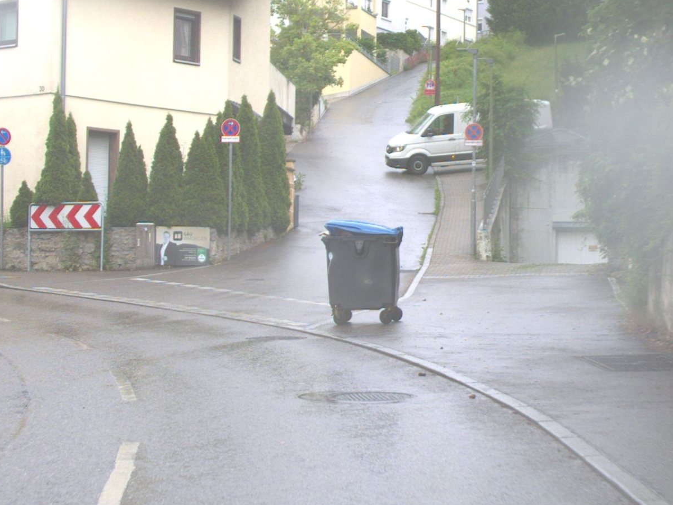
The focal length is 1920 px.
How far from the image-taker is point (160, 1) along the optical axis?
4673 cm

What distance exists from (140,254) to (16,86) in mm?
6162

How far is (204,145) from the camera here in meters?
47.9

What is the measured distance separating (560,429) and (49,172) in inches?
1259

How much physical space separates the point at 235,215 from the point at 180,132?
5.68 metres

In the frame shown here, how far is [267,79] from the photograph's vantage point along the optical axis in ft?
167

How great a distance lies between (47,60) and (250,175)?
5.79m

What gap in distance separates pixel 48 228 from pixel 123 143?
13.2 ft

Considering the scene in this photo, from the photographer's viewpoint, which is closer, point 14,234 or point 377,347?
point 377,347

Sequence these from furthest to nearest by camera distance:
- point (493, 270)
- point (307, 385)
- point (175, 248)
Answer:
point (175, 248)
point (493, 270)
point (307, 385)

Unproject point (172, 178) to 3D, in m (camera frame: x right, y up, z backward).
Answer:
(-3.60, 1.61, -42.23)

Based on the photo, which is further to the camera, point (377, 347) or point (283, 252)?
point (283, 252)

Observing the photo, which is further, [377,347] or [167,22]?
[167,22]

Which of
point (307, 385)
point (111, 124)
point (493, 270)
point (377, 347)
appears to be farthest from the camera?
point (111, 124)

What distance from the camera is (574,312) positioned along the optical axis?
2781 centimetres

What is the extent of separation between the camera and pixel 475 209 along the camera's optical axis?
54194 millimetres

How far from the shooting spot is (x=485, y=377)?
59.4 feet

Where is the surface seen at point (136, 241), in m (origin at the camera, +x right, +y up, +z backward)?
(-4.40, 0.25, -42.38)

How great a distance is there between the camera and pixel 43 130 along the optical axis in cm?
4510

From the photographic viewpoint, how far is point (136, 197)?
42268 millimetres

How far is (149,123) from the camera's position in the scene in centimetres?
4268

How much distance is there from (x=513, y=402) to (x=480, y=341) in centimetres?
647

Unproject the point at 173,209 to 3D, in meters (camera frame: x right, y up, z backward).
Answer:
(-3.57, 0.93, -42.22)
